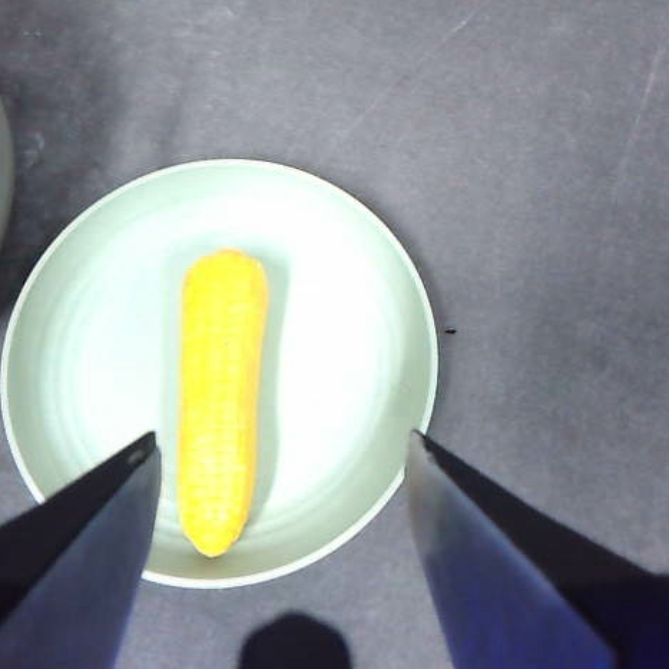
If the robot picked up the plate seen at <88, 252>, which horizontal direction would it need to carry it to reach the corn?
Right.
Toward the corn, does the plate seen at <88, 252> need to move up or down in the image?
Down.
